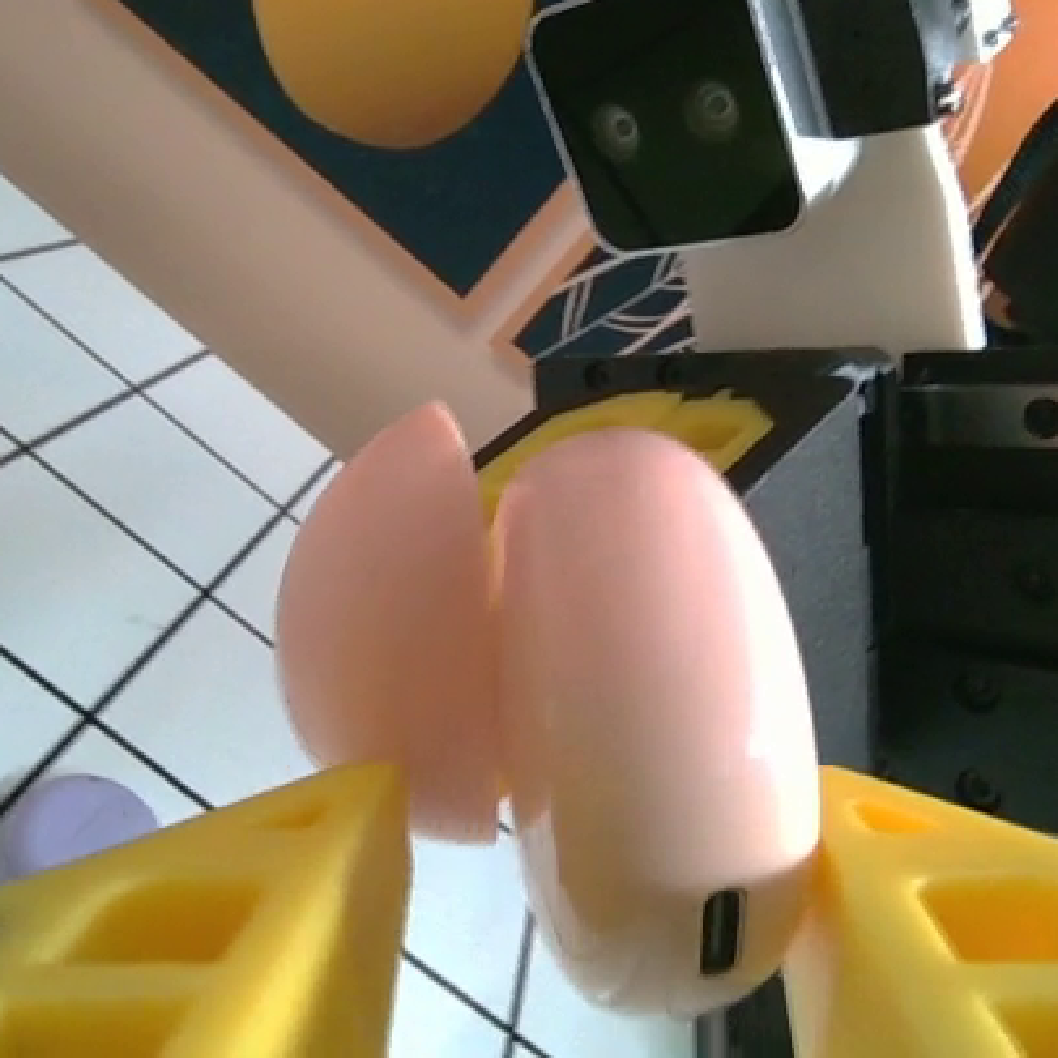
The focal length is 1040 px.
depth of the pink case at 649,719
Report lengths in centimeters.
7.2 cm
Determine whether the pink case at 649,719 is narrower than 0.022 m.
no
